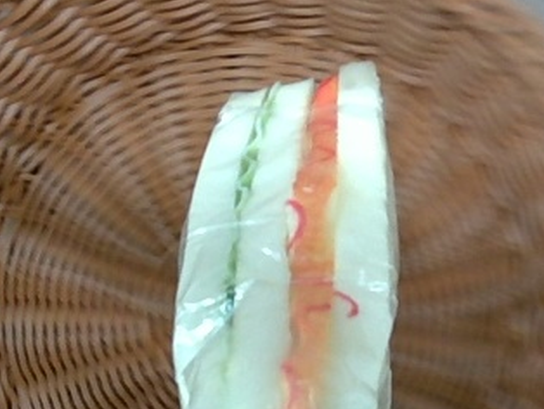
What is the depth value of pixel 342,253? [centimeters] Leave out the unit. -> 14.2
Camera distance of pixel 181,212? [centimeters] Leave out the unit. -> 27.2
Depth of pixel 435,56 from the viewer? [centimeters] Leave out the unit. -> 23.8
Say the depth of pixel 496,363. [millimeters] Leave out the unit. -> 263
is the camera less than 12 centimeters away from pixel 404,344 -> no
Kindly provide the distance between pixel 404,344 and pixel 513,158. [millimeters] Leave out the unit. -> 86
